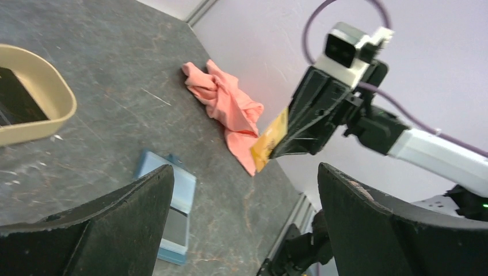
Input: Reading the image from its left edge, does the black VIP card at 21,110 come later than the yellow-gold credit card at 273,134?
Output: No.
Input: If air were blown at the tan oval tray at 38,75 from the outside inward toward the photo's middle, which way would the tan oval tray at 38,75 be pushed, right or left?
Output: Right.
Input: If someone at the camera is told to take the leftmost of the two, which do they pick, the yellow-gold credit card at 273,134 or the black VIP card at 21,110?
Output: The black VIP card.
